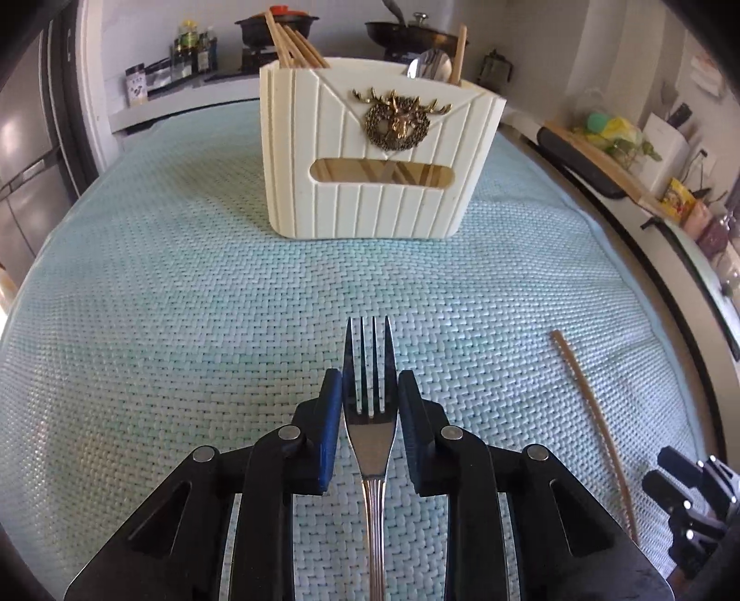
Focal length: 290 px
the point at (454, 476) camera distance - 6.3cm
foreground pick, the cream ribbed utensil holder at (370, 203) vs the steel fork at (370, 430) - The steel fork
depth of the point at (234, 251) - 19.5cm
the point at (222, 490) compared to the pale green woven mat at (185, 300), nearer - The point at (222, 490)
